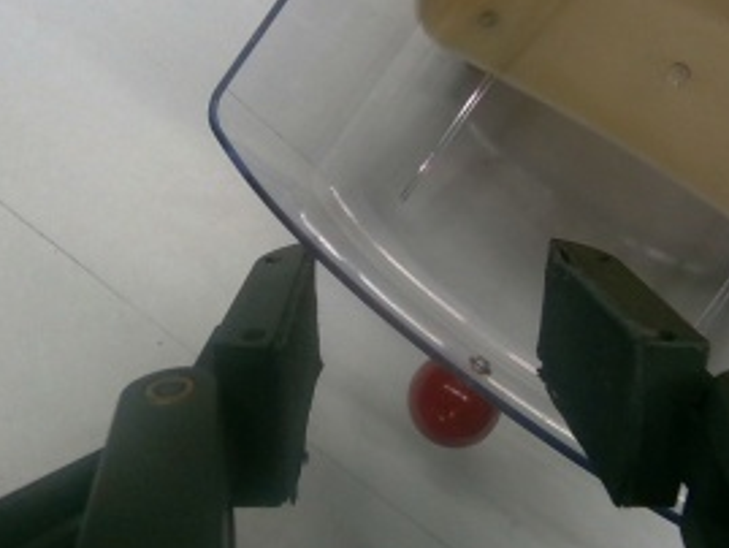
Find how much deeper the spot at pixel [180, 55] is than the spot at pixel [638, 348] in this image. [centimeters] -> 10.9
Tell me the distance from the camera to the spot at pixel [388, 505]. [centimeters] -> 14.9
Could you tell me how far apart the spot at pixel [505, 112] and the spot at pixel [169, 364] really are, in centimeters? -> 11.7
